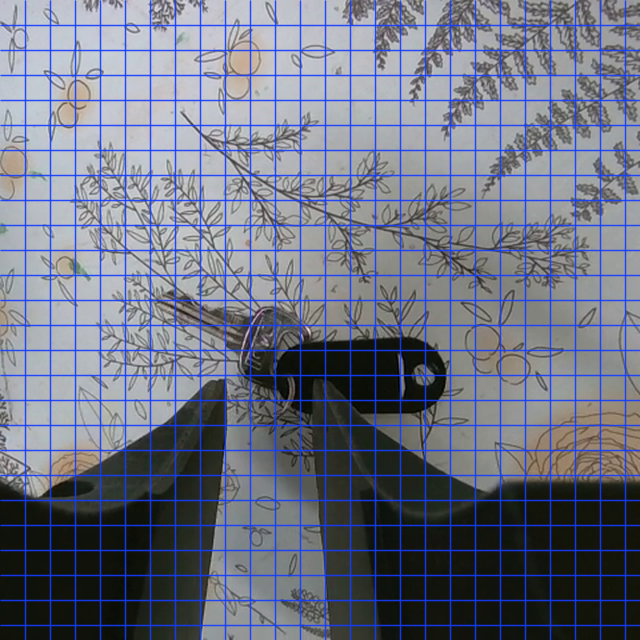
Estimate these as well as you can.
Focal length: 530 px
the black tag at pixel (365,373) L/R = right
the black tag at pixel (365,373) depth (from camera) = 5.8 in
